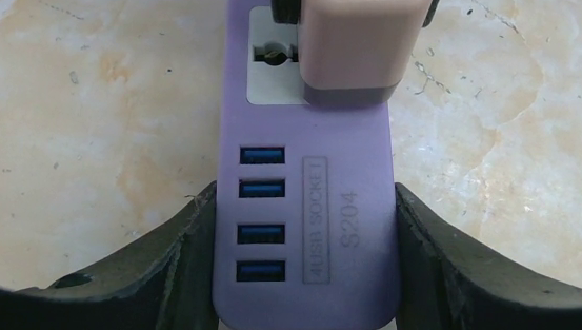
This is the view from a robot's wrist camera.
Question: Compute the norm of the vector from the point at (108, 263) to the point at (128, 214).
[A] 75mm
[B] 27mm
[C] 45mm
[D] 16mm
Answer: [A] 75mm

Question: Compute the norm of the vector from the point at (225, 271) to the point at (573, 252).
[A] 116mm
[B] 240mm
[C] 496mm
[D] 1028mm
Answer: [A] 116mm

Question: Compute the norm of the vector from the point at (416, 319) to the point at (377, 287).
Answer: 12mm

